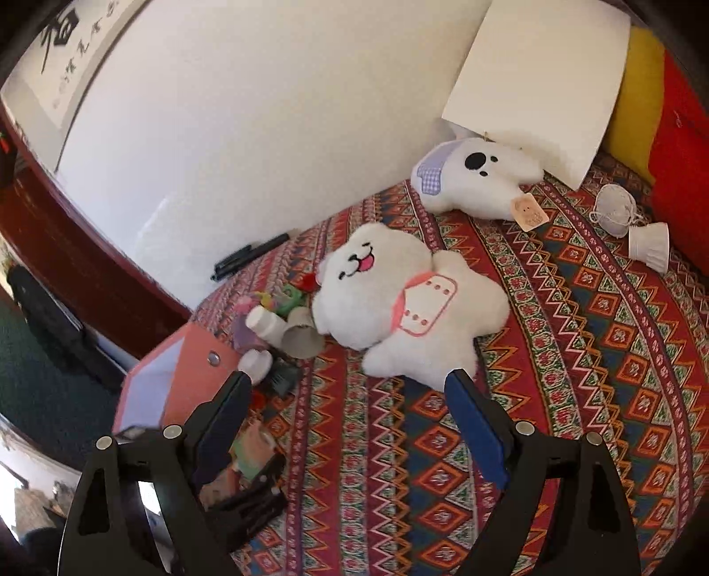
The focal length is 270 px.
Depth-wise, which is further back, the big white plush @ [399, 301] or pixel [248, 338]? Pixel [248, 338]
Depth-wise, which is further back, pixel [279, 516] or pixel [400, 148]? Pixel [400, 148]
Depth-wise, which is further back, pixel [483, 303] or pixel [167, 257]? Pixel [167, 257]
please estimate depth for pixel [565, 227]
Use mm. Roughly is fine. Around 265 mm
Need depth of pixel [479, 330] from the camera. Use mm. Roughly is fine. Around 241 mm
